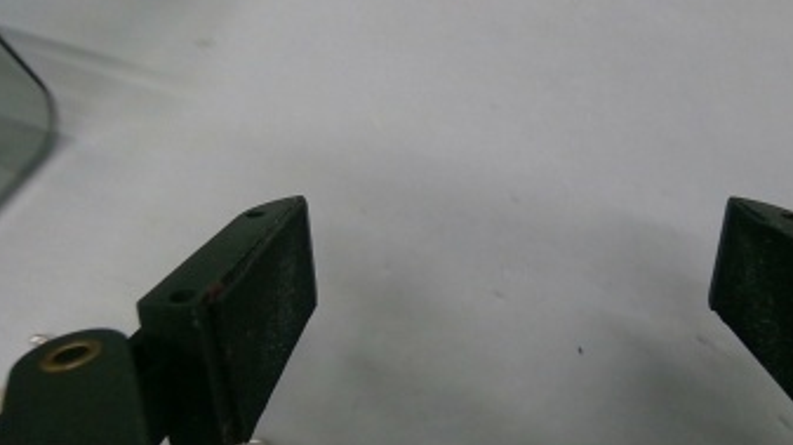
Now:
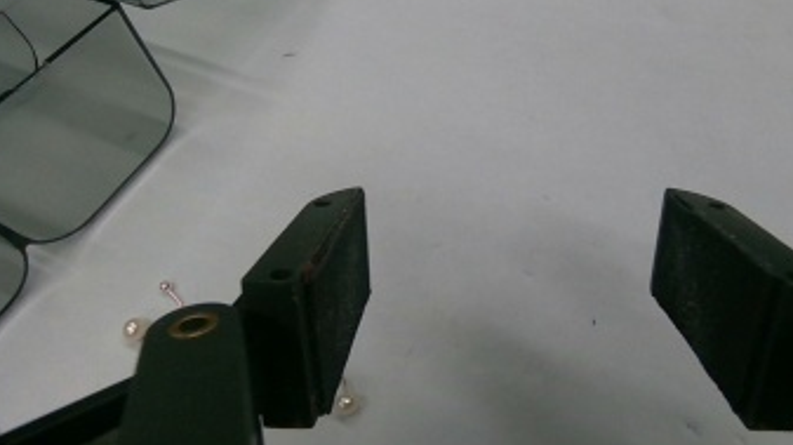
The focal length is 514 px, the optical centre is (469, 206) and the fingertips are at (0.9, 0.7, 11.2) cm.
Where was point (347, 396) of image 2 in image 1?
out of view
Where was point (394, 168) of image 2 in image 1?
[333, 174]
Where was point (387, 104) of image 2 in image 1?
[324, 98]
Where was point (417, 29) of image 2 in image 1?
[359, 9]
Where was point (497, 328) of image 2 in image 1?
[464, 366]
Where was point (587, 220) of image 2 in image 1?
[566, 224]
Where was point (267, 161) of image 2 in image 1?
[176, 172]
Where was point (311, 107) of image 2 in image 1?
[232, 104]
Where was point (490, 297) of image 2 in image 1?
[454, 327]
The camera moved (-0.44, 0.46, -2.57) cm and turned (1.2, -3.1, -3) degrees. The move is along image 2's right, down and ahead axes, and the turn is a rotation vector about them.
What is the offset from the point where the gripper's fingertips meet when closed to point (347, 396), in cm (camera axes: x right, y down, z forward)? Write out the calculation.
In image 1: out of view, so can't triangulate
Depth by eye ≈ 12.5 cm
Right of the camera = (x − centre x) × depth / focal length = (347 − 469) × 12.5 / 514 = -3.0 cm
Down from the camera = (y − centre y) × depth / focal length = (396 − 206) × 12.5 / 514 = 4.6 cm
From the fingertips = (right, down, depth) − fingertips = (-3.0, 4.6, 12.5) − (0.9, 0.7, 11.2) = (-3.9, 3.9, 1.3) cm
Would the fingertips close on that exact spot? no
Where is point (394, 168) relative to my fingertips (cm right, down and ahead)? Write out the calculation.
In image 1: (333, 174)
Lens distortion: small
Corrected for the turn = (333, 174) rotated by (-1.2, 3.1, 3) degrees = (364, 179)
Shift in x = 364 − 394 = -30 px
Pixels from centre = 364 − 469 = -105 px
Depth = (focal length × move right − pixels from centre × move ahead) / shift = (514 × (-0.44) − (-105) × (-2.57)) / (-30) = (-226.16 − 269.85) / (-30) = -496.01 / (-30) = 16.5 cm
Right of the camera = (x − centre x) × depth / focal length = (394 − 469) × 16.5 / 514 = -2.4 cm
Down from the camera = (y − centre y) × depth / focal length = (168 − 206) × 16.5 / 514 = -1.2 cm
From the fingertips = (right, down, depth) − fingertips = (-2.4, -1.2, 16.5) − (0.9, 0.7, 11.2) = (-3.3, -1.9, 5.3) cm
Would the fingertips close on that exact spot? no
